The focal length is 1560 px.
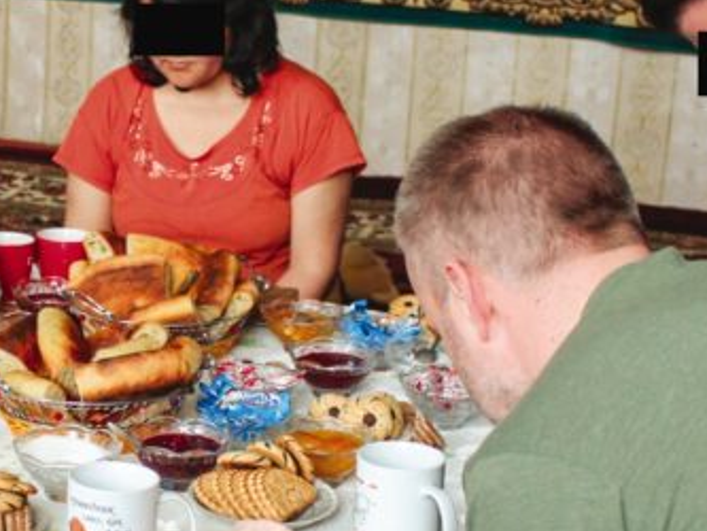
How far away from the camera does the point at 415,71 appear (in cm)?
451

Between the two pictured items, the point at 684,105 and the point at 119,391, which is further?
the point at 684,105

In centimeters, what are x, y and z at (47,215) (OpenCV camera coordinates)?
(-84, -14, 424)

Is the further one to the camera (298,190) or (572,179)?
(298,190)

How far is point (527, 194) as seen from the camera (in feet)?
3.95

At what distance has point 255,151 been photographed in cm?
261

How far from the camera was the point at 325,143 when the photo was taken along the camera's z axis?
103 inches

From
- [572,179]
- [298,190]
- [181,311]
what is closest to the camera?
[572,179]

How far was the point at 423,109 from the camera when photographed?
4.55 metres

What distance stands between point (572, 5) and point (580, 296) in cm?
322

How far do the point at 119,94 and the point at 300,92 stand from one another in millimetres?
314

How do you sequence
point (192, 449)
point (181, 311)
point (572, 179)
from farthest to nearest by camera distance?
1. point (181, 311)
2. point (192, 449)
3. point (572, 179)

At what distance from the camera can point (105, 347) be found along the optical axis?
1713 mm

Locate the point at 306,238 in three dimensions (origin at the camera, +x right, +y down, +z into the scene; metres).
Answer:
(-0.08, -0.04, 2.61)

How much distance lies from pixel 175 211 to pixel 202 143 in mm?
123

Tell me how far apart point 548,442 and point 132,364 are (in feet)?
2.07

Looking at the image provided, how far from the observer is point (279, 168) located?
8.59 ft

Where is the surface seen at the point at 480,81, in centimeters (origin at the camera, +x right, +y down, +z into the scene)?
(35, -51, 448)

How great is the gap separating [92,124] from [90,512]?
1.54m

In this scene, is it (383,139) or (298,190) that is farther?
(383,139)

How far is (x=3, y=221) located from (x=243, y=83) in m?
1.76

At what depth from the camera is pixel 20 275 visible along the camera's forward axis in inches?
83.5

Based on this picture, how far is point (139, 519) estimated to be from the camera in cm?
124
